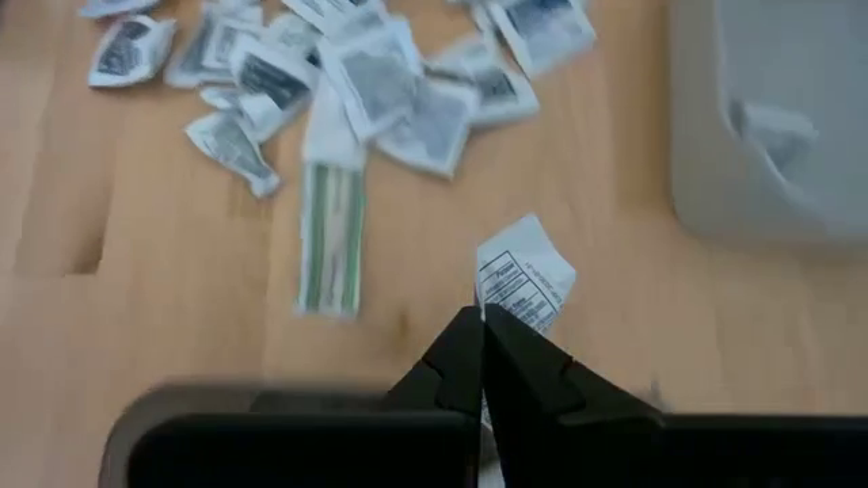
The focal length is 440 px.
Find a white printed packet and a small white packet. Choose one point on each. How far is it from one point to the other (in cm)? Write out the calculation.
White printed packet: at (275, 76), depth ~ 24.4 cm
Small white packet: at (426, 140), depth ~ 23.7 cm
Difference in the image plane ~ 9.2 cm
Depth difference = 24.4 - 23.7 = 0.7 cm
Total distance = sqrt(difference in the image plane**2 + depth difference**2) = sqrt(9.2**2 + 0.7**2) = 9.2 cm
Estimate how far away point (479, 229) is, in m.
0.235
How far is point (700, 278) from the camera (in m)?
0.226
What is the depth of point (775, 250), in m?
0.227
